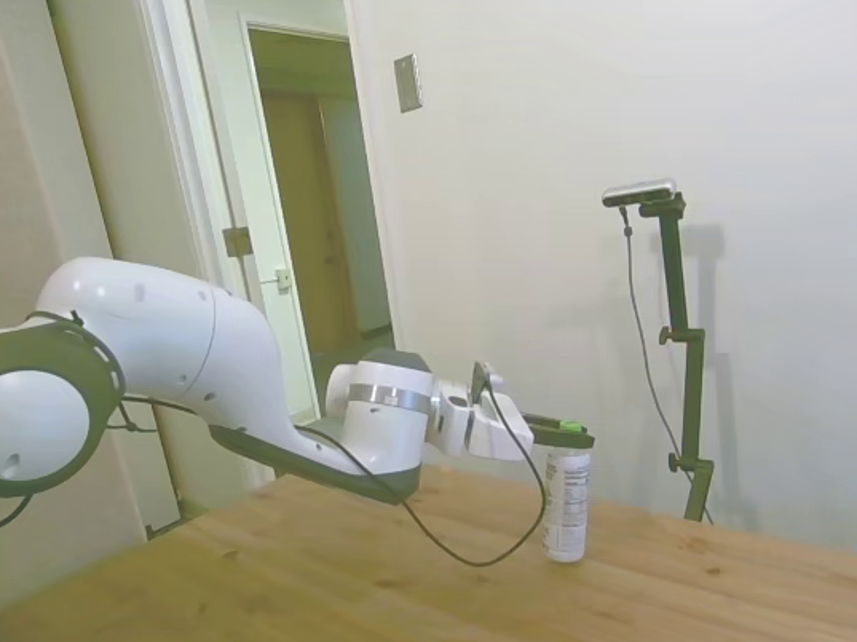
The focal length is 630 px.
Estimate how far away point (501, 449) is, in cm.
74.4
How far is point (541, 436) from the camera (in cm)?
81.4
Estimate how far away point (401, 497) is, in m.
0.697
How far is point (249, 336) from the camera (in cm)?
56.4
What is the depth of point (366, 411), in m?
0.698
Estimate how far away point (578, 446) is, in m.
0.829
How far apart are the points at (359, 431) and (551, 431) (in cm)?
26.3
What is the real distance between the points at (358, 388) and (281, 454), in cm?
13.5
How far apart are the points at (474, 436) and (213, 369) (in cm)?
32.5
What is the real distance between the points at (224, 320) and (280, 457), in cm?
14.6
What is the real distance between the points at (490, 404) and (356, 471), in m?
0.253
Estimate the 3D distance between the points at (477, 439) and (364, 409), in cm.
14.3
